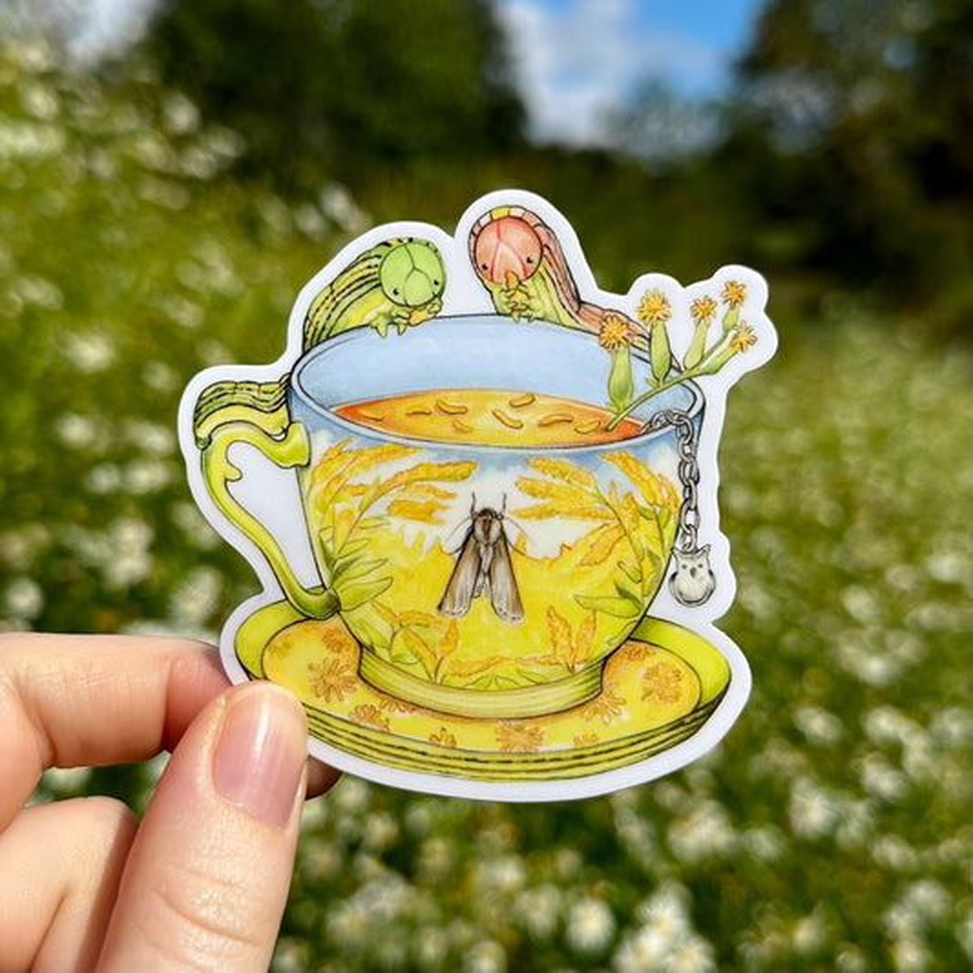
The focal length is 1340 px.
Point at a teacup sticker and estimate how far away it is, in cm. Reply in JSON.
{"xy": [486, 510], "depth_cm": 17.1}
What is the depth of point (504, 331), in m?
0.17
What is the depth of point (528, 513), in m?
0.17
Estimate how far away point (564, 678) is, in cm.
17.4
